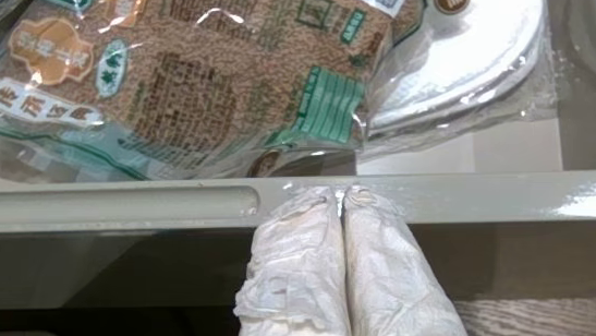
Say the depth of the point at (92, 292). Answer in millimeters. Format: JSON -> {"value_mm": 341}
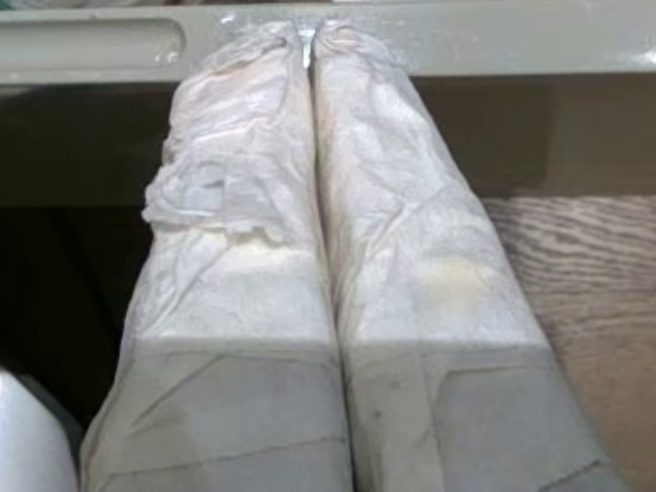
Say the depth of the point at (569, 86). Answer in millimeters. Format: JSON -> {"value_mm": 250}
